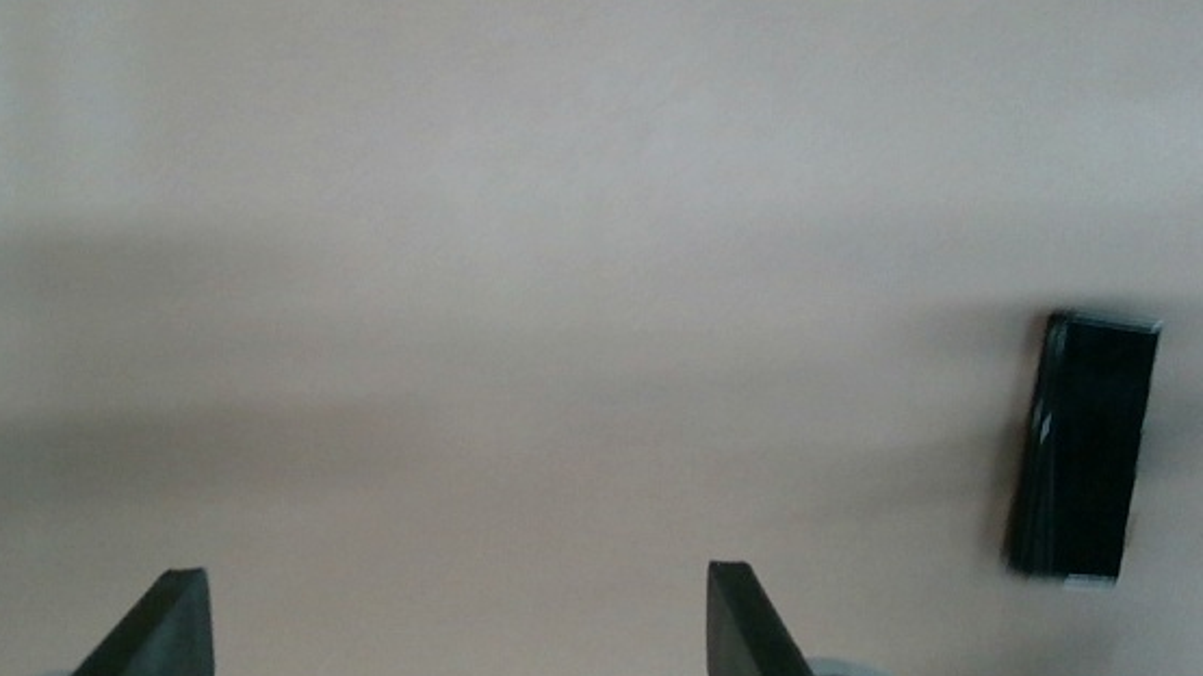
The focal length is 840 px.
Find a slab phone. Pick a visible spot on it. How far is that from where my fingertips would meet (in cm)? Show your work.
Where the fingertips would meet: pixel (463, 580), depth ≈ 16.4 cm
Slab phone: pixel (1082, 445), depth ≈ 47.6 cm
Ahead = object depth − fingertip depth = 47.6 − 16.4 = 31.2 cm
Right of the fingertips ≈ 33.4 cm
Down from the fingertips ≈ 4.2 cm
Straight-line distance = √(ahead² + right² + down²) = √(31.2² + 33.4² + 4.2²) = 45.9 cm
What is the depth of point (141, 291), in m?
0.354
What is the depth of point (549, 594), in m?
0.412
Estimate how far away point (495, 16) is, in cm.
38.1
